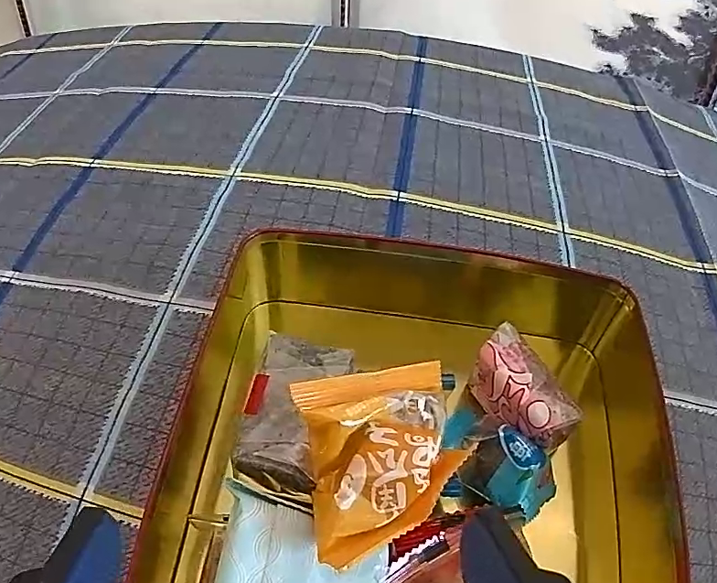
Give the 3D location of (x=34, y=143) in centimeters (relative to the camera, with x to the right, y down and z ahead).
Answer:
(-24.7, -12.4, 37.7)

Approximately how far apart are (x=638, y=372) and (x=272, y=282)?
166 millimetres

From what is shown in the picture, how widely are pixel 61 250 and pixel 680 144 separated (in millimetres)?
502

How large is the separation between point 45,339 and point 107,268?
0.055m

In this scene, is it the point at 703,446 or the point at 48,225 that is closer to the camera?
the point at 703,446

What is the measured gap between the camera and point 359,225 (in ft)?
1.048

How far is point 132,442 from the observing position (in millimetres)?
219

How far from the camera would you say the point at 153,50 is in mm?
491

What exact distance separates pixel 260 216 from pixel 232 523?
198 millimetres

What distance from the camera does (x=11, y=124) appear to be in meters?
0.401

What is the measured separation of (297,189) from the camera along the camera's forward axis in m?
0.339

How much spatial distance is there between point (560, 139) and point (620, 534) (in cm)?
30.6

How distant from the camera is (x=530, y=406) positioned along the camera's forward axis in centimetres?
20.8

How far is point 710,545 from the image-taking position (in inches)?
7.95

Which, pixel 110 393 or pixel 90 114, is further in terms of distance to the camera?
pixel 90 114

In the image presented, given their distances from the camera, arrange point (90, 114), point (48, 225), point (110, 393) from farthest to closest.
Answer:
1. point (90, 114)
2. point (48, 225)
3. point (110, 393)

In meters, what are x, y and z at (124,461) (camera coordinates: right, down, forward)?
(-0.097, 0.070, 0.213)

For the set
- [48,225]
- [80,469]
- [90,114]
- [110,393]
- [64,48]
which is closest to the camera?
[80,469]

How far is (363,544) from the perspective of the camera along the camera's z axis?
0.154 meters

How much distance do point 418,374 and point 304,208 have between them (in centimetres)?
16.2

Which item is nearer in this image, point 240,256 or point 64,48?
point 240,256

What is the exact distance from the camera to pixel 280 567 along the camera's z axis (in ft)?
0.506

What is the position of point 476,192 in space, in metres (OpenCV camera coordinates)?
(0.076, -0.064, 0.351)
